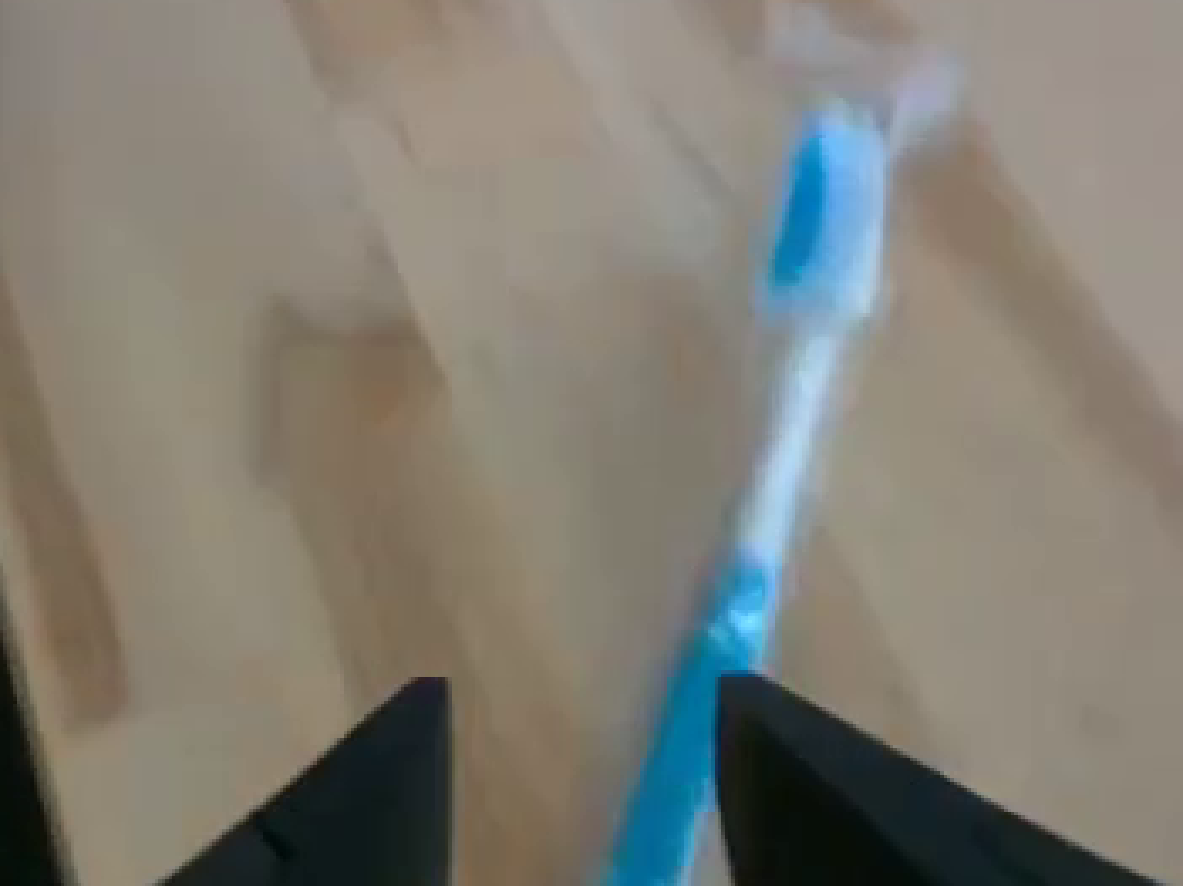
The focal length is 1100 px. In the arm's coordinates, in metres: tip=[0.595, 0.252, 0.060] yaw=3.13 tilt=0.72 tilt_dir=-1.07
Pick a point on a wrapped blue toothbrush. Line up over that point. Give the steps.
Wrapped blue toothbrush: pixel (739, 608)
Spot straight below the gripper: (717, 761)
Offset right in the image ~ 0.006 m
Offset up in the image ~ 0.021 m
Image right, in the arm's axes = (cos(yaw), sin(yaw)) = (cos(3.13), sin(3.13)) = (-1.000, 0.012)
Image up, in the arm's axes = (-sin(yaw), cos(yaw)) = (-0.012, -1.000)
Move = offset right * image right + offset up * image up = 0.006 * (-1.000, 0.012) + 0.021 * (-0.012, -1.000) = (-0.006, -0.021) m
Goal = tip + move = (0.595, 0.252) + (-0.006, -0.021) = (0.589, 0.231) m
Length of the move = sqrt((-0.006)**2 + (-0.021)**2) = 0.022 m
Lined up already (within 0.02 m)? 0.022 >= 0.02, so no
